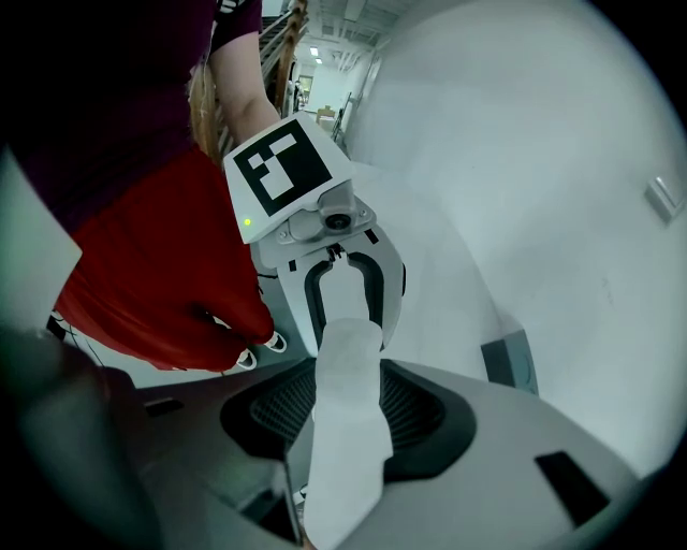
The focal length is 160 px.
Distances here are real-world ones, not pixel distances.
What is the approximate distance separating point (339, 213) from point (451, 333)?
35.3cm

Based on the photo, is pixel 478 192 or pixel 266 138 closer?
pixel 266 138

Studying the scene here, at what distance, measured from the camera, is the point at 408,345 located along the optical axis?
0.267m

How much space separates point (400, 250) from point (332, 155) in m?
0.331

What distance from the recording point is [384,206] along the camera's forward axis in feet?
1.551

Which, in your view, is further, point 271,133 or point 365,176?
point 365,176

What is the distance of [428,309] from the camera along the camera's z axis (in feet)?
1.045

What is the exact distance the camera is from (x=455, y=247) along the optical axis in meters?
0.470

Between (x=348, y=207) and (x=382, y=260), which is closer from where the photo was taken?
(x=348, y=207)

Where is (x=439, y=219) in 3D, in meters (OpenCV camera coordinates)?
(0.352, -0.209, 0.532)

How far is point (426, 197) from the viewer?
0.690 metres

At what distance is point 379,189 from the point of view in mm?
523

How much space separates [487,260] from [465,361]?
0.340 metres

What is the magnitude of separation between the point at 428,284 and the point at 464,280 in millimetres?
150

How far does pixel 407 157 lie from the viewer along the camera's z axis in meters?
0.824

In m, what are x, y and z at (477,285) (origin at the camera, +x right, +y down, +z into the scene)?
(0.402, 0.028, 0.410)

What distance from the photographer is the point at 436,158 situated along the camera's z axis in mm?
613

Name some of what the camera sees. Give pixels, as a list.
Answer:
- tube (349, 403)
